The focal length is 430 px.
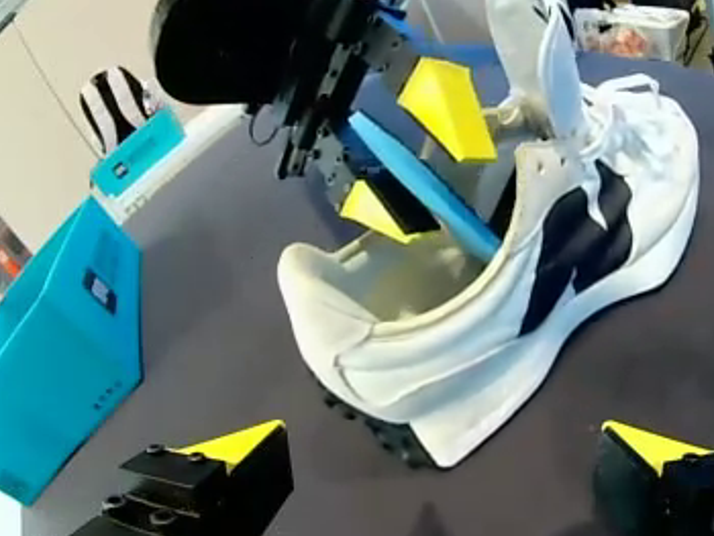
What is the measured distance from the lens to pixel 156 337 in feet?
1.492

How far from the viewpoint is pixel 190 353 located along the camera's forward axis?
1.289ft

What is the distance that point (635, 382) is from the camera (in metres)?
0.175

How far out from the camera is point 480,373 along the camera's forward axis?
179mm

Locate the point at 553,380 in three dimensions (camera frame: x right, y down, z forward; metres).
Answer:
(0.100, 0.059, 0.202)

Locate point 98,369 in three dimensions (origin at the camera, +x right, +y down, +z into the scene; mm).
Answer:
(-272, 102, 381)

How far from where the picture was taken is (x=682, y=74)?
0.316 m

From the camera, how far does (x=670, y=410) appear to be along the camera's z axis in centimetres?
15.5

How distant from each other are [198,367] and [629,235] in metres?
0.353

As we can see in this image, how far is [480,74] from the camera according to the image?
20.15 inches

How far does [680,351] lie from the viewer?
17.0 centimetres

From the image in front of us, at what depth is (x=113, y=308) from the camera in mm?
456

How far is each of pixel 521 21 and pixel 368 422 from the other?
0.215m

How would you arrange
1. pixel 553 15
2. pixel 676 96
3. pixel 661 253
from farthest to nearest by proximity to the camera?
1. pixel 676 96
2. pixel 661 253
3. pixel 553 15

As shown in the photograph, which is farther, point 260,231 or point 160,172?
point 160,172

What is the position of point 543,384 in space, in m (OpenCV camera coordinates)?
(0.095, 0.061, 0.203)

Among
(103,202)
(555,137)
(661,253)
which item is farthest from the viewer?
(103,202)

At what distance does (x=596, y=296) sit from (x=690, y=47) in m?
2.393

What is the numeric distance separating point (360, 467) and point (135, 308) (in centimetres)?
42.0

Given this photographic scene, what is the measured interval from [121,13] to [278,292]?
2.078 m

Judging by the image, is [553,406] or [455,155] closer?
[455,155]

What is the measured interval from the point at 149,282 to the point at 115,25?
183.3 cm
